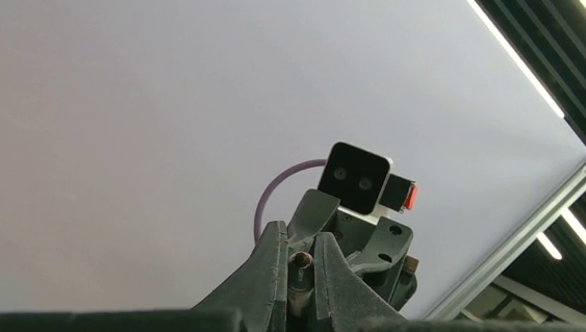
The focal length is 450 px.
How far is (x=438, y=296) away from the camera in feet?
2.52

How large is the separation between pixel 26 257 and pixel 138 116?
0.28m

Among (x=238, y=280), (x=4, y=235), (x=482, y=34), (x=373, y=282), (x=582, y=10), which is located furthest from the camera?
(x=582, y=10)

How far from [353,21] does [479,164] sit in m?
0.33

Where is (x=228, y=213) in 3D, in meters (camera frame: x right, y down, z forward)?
(-0.105, 0.079, 0.736)

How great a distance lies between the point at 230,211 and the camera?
736mm

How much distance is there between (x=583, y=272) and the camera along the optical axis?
366.1 centimetres

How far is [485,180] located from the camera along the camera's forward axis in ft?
2.53

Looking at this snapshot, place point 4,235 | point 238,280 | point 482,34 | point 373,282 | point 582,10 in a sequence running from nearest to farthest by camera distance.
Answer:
point 238,280 < point 373,282 < point 4,235 < point 482,34 < point 582,10

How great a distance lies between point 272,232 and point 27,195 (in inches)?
27.64

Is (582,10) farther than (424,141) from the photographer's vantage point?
Yes

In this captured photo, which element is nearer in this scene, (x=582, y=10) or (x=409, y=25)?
(x=409, y=25)

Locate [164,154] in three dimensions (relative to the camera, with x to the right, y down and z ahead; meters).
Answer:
(-0.204, -0.018, 0.724)

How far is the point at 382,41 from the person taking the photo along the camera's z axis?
0.75 m

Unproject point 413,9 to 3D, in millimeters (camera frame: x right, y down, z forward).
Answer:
(201, -259, 751)

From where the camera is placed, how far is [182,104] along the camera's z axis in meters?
0.72

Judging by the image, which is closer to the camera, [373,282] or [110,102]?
[373,282]

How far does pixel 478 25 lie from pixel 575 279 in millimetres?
3964

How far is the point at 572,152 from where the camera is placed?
78.3 centimetres

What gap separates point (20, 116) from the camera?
0.70 metres

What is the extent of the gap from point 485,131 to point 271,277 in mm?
756

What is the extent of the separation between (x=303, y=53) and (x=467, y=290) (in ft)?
1.61

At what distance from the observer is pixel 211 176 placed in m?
0.73
